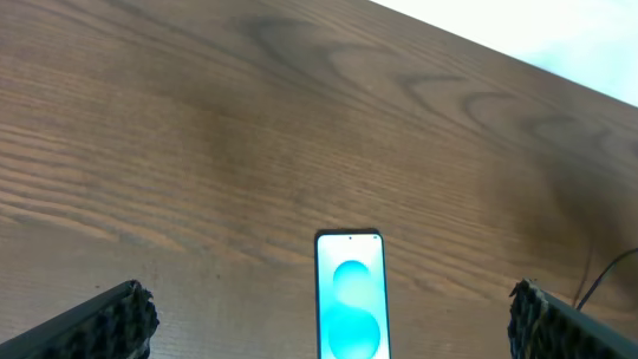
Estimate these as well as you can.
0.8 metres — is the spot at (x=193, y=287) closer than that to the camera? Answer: Yes
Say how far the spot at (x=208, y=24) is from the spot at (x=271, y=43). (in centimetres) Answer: About 6.9 centimetres, straight-line.
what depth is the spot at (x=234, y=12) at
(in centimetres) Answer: Close to 42.9 centimetres.
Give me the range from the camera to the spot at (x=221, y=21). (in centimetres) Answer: I'd say 42.1 centimetres.
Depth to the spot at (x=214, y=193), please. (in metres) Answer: 0.379 metres.
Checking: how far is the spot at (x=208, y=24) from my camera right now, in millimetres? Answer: Estimated at 417 millimetres.
